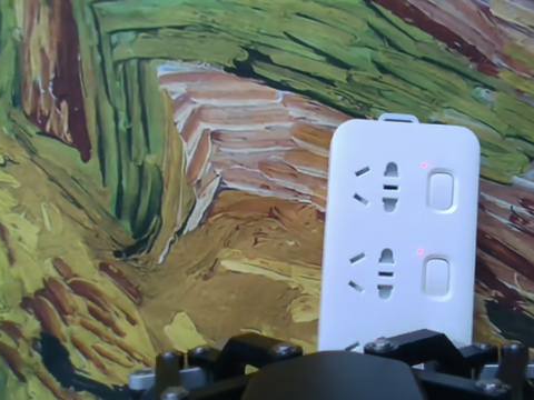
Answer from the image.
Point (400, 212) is 28 mm above the table.
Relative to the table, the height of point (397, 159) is 29 mm.
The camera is 270 mm above the table.
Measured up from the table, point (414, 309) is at 28 mm.
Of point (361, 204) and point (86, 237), point (361, 204) is higher.
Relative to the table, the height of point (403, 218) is 28 mm.
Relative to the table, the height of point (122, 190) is 0 mm.
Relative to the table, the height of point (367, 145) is 28 mm.
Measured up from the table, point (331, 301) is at 28 mm.
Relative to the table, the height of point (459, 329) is 28 mm.
